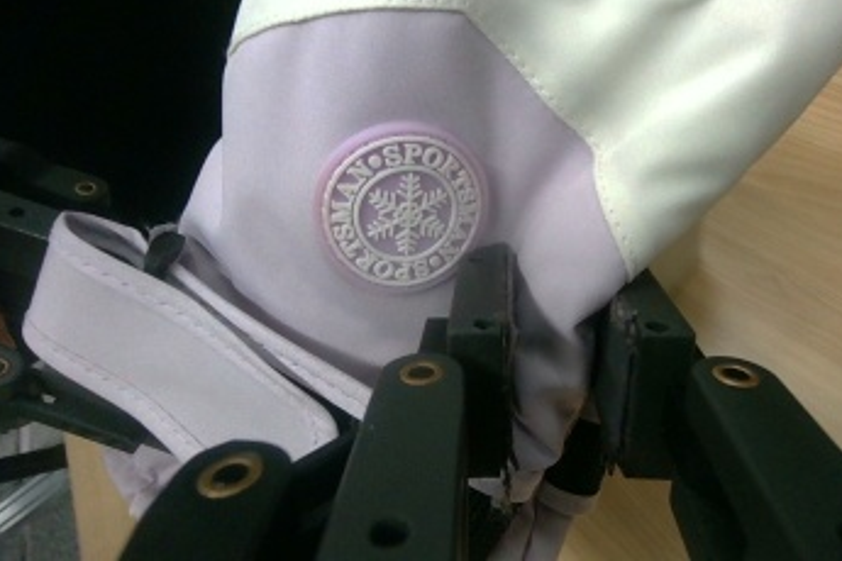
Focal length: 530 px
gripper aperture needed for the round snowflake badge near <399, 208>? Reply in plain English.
Width-wise, the round snowflake badge near <399, 208> comes in at 1.1 in.

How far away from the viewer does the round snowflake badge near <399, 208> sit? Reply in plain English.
The round snowflake badge near <399, 208> appears at a camera distance of 3.6 in.

